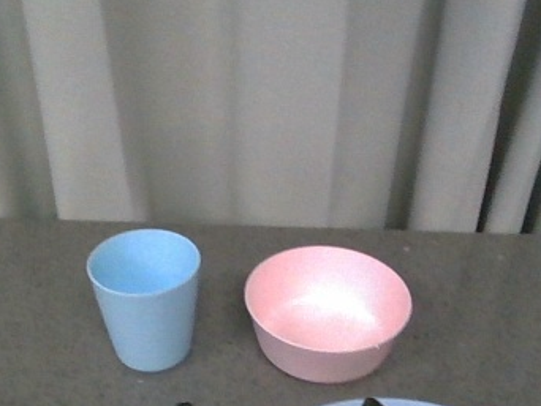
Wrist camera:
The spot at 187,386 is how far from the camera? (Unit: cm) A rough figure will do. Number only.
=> 44
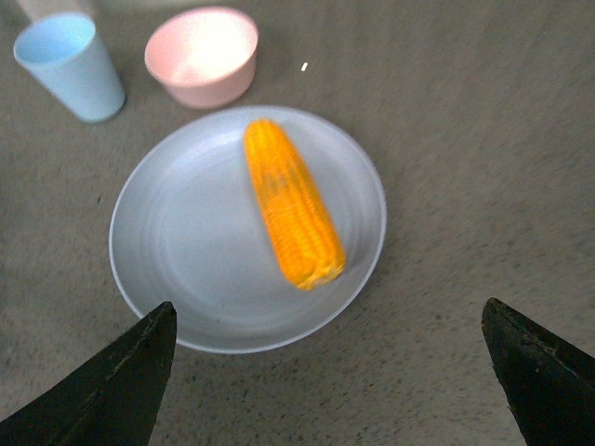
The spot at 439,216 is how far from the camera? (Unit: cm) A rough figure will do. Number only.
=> 32
